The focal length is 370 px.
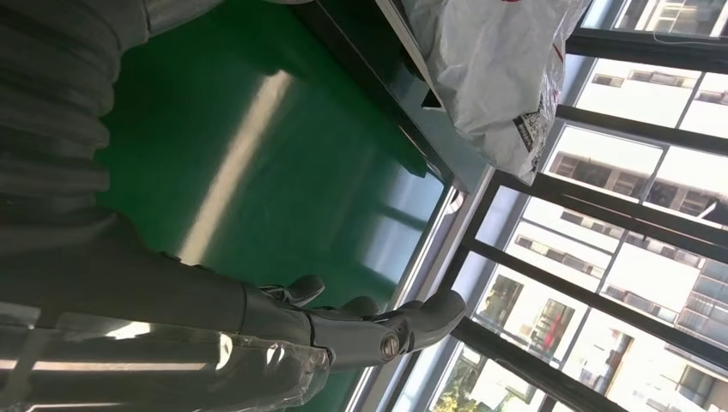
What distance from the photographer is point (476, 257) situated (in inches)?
90.73

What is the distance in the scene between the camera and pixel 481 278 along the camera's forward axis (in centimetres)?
229.3

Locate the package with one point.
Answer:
(490,69)
